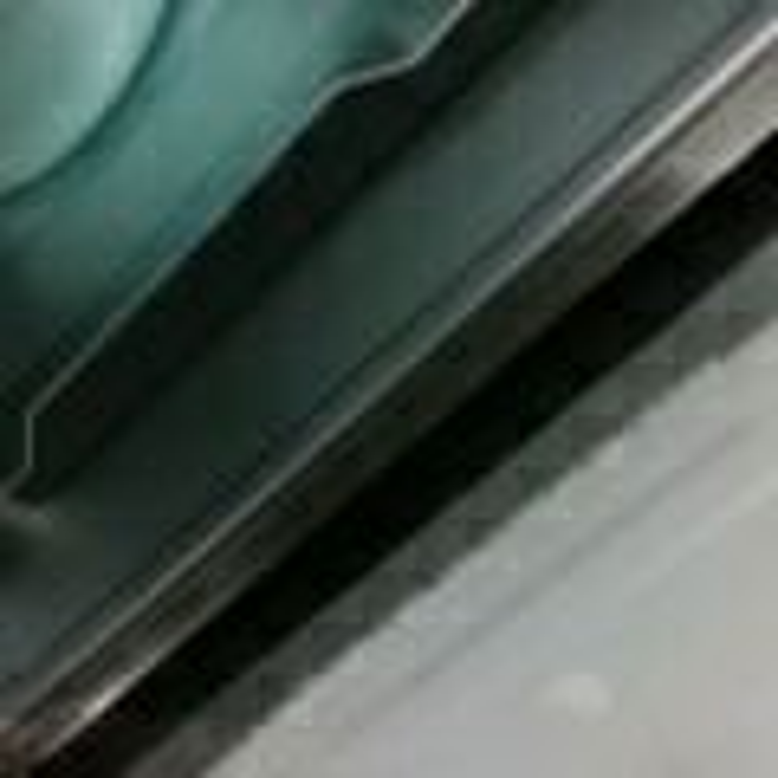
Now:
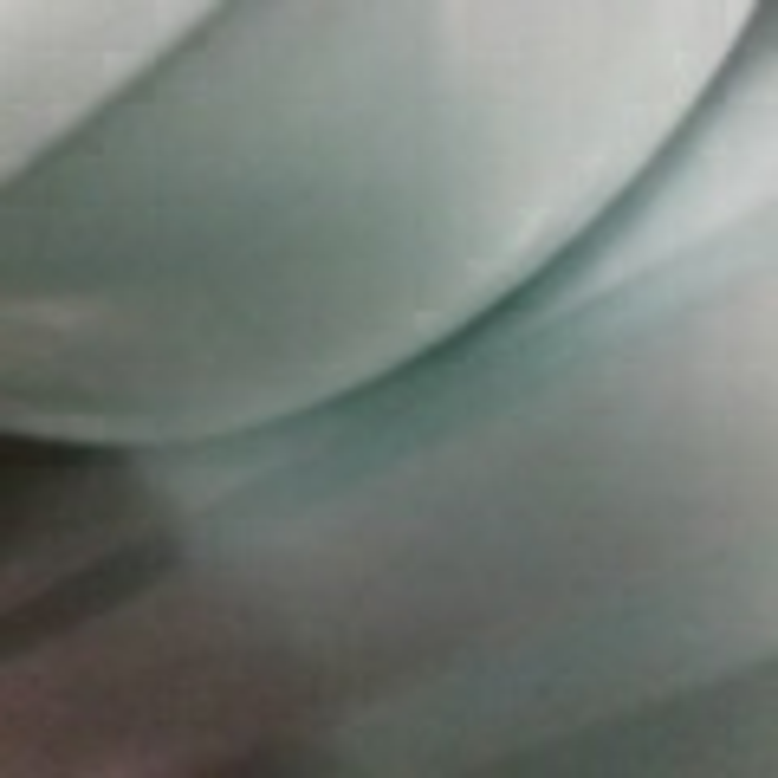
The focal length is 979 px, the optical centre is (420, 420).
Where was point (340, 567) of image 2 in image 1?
[103, 218]
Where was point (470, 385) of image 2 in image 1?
[129, 125]
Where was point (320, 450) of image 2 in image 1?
[78, 176]
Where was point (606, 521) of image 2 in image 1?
[192, 158]
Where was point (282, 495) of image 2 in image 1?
[68, 201]
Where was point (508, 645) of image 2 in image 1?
[172, 214]
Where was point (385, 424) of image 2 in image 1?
[101, 154]
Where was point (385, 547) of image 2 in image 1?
[118, 203]
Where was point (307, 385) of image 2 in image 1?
[59, 141]
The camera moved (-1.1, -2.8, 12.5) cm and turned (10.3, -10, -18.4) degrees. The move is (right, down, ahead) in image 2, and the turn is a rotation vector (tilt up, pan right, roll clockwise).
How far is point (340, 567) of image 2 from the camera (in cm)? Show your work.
Match in image 1: (103, 218)
Lens distortion: small
Without the rotation = (103, 218) rotated by (-10.3, 10, 18.4) degrees = (334, 341)
Parallax in y = 341 - 567 = -226 px
Pixels from centre = 341 - 420 = -79 px
Depth = (focal length * move down - pixels from centre * move ahead) / parallax = (979 * (-2.8) - (-79) * 12.5) / (-226) = (-2741.2 - (-987.5)) / (-226) = -1753.7 / (-226) = 7.8 cm
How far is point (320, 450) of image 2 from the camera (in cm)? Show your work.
Match in image 1: (78, 176)
Lens distortion: small
Without the rotation = (78, 176) rotated by (-10.3, 10, 18.4) degrees = (326, 298)
Parallax in y = 298 - 450 = -152 px
Pixels from centre = 298 - 420 = -122 px
Depth = (focal length * move down - pixels from centre * move ahead) / parallax = (979 * (-2.8) - (-122) * 12.5) / (-152) = (-2741.2 - (-1525)) / (-152) = -1216.2 / (-152) = 8.0 cm
